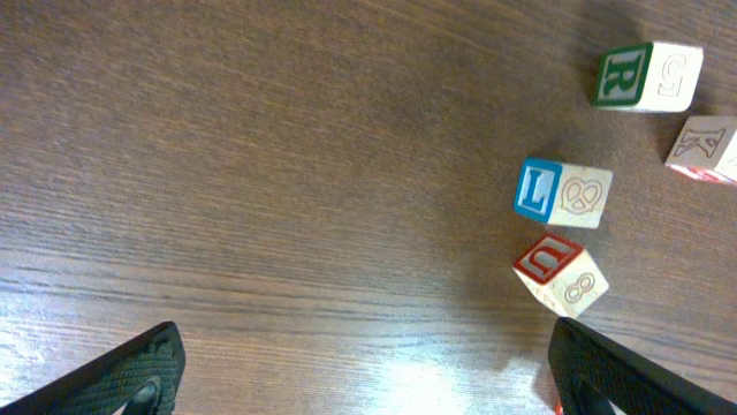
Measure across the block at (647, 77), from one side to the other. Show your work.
Real size ≈ 3.2 cm
Opposite edges: (646, 111), (650, 42)
Size in the image = √((650 − 646)² + (111 − 42)²) = 69 px
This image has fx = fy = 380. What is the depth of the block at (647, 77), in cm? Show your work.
Depth = focal length × real size / size in the image = 380 × 3.2 / 69 = 17.6 cm
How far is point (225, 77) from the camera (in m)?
0.165
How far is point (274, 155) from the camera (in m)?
0.177
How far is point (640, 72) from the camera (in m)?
0.178
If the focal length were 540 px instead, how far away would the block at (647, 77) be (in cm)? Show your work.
Depth = focal length × real size / size in the image = 540 × 3.2 / 69 = 25.0 cm
